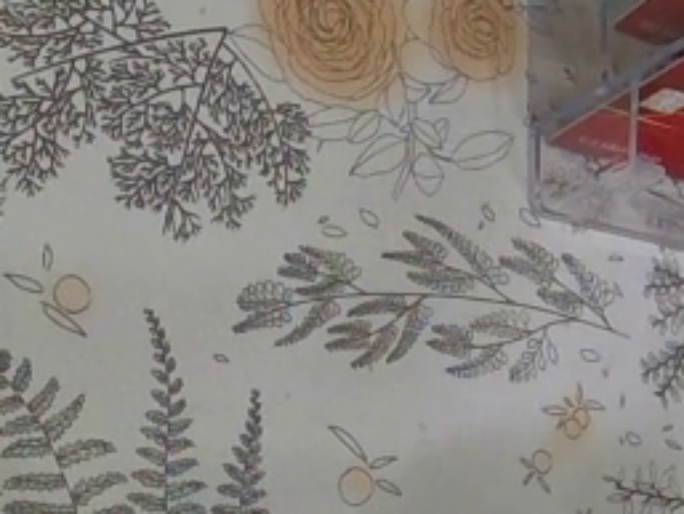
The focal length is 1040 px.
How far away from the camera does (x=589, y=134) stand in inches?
10.33

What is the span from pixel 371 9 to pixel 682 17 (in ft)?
0.22

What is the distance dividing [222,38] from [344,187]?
1.68 inches

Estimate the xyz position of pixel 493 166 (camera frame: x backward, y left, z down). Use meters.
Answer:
(-0.258, -0.036, -0.022)

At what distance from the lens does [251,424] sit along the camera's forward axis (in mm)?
211

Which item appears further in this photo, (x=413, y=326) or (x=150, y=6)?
(x=413, y=326)

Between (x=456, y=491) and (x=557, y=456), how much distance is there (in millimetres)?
32

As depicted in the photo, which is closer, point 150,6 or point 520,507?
point 150,6

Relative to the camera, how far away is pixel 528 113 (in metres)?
0.27

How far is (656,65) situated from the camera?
0.24 metres

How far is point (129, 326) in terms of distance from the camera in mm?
199

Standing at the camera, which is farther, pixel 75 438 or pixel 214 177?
pixel 214 177

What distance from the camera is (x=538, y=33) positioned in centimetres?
27.4

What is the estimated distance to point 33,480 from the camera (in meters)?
0.18

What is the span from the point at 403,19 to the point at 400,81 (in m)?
0.02

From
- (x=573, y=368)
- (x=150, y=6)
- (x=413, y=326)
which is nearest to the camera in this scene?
(x=150, y=6)

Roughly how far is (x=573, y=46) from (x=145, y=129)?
0.13 m

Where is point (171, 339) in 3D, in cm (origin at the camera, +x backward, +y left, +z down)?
(-20.4, 3.4, 1.6)

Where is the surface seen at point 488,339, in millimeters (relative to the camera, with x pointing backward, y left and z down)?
(-249, -33, 19)

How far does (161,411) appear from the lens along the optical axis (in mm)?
200

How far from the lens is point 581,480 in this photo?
0.847 feet

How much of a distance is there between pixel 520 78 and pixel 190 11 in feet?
0.30

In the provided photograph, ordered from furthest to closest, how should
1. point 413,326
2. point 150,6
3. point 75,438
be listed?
point 413,326 > point 150,6 > point 75,438
